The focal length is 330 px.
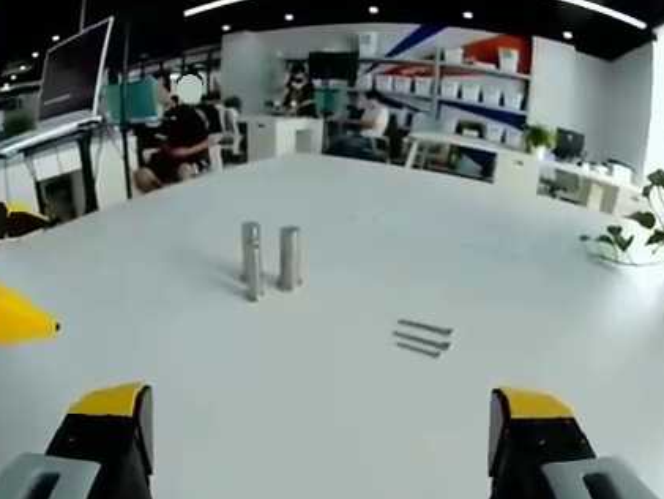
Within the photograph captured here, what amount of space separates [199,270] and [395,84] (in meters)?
5.459

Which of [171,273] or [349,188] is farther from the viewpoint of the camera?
[349,188]

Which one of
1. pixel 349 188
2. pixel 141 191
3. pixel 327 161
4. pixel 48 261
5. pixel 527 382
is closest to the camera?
pixel 527 382

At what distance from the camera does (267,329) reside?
0.282 metres

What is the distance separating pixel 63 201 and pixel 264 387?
2.506 m

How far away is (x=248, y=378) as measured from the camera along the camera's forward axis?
0.227m

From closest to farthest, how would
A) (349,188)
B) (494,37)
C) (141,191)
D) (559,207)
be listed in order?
(349,188)
(559,207)
(141,191)
(494,37)

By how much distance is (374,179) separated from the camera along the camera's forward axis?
867 mm

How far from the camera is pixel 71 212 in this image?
1.861 meters

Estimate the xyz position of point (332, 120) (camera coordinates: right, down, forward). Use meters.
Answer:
(0.021, -1.774, 4.388)

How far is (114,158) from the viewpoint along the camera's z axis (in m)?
1.729

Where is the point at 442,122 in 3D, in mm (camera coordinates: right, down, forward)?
(1772, -1982, 4816)

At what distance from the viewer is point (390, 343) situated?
0.910 ft

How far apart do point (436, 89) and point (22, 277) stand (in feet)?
17.969

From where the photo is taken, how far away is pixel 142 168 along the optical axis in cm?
200.2

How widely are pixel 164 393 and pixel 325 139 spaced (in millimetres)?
4250

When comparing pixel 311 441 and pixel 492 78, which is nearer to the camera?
pixel 311 441

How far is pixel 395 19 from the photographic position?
183.51 inches

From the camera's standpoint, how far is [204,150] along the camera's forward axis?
7.346 ft

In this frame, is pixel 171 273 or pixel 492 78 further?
pixel 492 78

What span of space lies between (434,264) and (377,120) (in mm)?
4256

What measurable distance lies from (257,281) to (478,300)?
0.242 meters

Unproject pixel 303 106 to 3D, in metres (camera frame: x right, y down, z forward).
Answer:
(-0.364, -1.957, 4.283)
